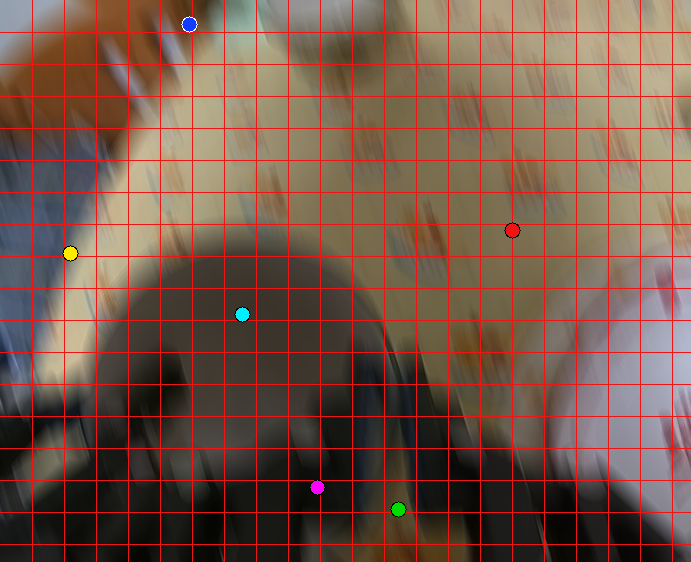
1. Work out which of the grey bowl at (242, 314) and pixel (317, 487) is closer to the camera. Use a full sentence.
When the grey bowl at (242, 314) and pixel (317, 487) are compared by distance to the camera, the closer is pixel (317, 487).
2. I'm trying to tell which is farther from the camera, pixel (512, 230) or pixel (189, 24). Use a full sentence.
Out of pixel (512, 230) and pixel (189, 24), the one further from the camera is pixel (189, 24).
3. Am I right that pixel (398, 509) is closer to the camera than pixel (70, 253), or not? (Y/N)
Y.
